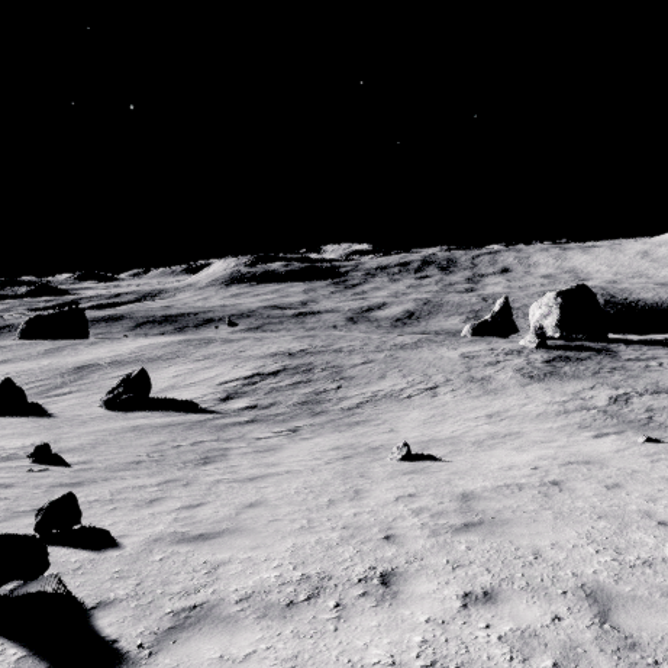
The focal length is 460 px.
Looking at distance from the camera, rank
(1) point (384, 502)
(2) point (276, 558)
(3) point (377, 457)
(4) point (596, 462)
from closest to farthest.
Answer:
(2) point (276, 558) < (1) point (384, 502) < (4) point (596, 462) < (3) point (377, 457)

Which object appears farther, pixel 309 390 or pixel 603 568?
pixel 309 390

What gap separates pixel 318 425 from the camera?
1988 centimetres

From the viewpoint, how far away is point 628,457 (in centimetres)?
1204

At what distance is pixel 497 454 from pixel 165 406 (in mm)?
19182

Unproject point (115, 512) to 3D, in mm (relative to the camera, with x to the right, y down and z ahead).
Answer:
(-4053, 3271, 8855)

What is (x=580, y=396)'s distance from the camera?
2228 cm

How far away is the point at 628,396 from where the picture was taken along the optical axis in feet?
70.3

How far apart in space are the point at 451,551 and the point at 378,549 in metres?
0.97

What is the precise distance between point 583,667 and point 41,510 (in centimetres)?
737

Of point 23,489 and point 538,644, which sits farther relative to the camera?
point 23,489

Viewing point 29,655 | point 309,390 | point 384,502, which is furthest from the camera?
point 309,390

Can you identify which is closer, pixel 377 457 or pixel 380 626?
pixel 380 626

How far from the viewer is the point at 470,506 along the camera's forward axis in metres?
8.68

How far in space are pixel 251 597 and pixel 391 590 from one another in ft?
5.05

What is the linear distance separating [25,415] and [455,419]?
2377cm

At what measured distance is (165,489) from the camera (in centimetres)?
1071

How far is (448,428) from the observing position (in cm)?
1818

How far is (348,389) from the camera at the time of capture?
28.4 meters

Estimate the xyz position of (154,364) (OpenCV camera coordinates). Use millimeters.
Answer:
(-16829, 2788, 43520)

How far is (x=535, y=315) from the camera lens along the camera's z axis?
2054 inches

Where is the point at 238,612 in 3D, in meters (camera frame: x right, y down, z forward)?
(-0.98, 2.82, 5.01)

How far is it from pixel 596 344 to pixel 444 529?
1742 inches
